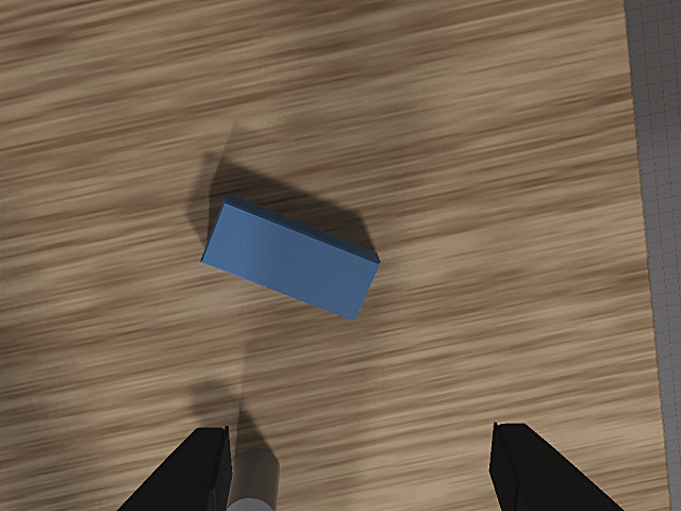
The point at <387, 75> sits 0.441 m from the camera.
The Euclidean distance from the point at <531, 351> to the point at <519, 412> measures 0.048 m.
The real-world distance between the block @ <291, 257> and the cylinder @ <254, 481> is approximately 0.155 m.
